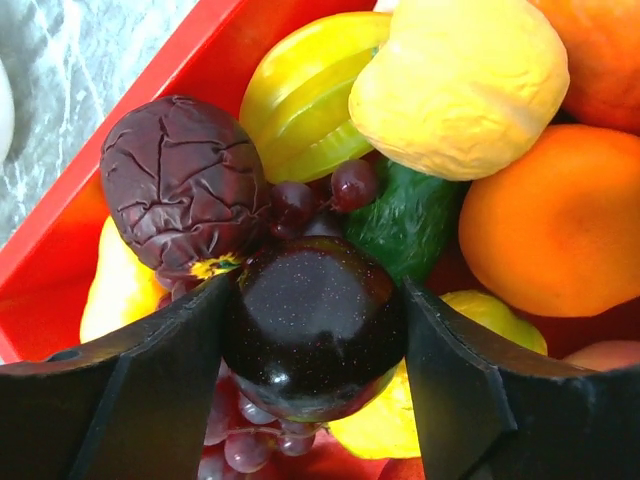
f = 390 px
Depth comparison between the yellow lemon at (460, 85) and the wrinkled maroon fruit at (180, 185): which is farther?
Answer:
the wrinkled maroon fruit
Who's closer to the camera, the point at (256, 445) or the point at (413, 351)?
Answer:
the point at (413, 351)
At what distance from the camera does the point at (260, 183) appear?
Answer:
148 millimetres
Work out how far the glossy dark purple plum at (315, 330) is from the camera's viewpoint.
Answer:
118 millimetres
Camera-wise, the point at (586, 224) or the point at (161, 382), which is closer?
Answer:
the point at (161, 382)
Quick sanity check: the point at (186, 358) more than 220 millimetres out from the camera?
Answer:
nope
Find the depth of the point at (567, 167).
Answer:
129 millimetres
